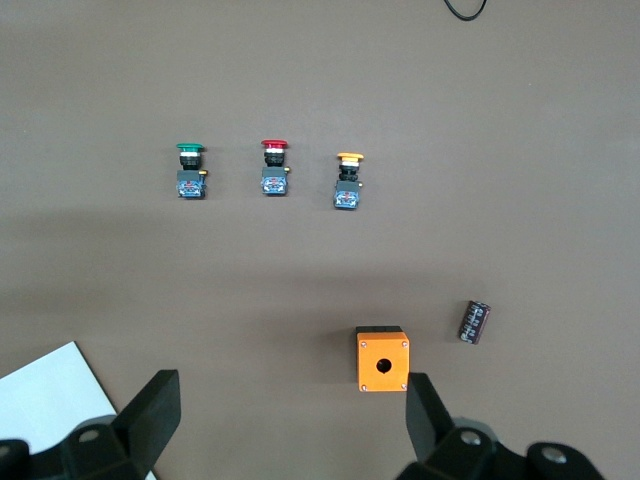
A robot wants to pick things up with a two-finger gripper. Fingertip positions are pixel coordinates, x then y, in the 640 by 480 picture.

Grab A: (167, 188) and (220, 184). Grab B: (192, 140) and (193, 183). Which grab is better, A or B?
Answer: A

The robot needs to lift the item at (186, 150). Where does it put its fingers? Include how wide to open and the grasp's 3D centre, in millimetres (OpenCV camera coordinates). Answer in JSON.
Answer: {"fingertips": [[174, 167], [215, 171]], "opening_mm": 63, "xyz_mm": [-192, -109, 582]}

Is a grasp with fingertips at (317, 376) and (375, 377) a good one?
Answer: No

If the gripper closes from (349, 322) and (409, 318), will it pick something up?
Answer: No

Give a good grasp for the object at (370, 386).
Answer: [[350, 358], [409, 356]]

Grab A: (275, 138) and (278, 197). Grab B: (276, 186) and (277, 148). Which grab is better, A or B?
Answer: A

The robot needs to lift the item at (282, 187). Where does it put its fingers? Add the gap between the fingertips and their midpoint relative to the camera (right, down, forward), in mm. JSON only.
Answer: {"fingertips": [[258, 167], [295, 168]], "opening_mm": 57, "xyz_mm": [-69, -111, 582]}

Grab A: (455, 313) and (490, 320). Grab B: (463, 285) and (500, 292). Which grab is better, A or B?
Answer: A

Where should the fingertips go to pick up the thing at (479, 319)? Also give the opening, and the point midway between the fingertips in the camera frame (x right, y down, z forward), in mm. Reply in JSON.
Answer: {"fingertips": [[453, 314], [490, 327]], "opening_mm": 63, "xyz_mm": [235, 125, 607]}

